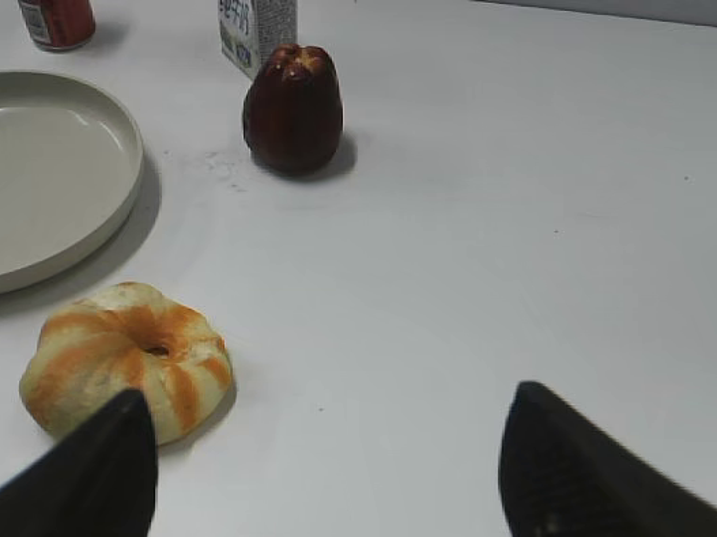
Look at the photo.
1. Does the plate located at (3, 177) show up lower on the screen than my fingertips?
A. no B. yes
A. no
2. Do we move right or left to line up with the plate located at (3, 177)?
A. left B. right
A. left
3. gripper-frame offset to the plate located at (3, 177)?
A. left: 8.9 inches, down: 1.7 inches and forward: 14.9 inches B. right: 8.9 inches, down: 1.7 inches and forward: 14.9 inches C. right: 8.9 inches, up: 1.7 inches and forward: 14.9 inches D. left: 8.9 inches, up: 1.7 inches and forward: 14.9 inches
A. left: 8.9 inches, down: 1.7 inches and forward: 14.9 inches
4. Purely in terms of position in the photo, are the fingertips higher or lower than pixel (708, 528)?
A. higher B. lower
A. higher
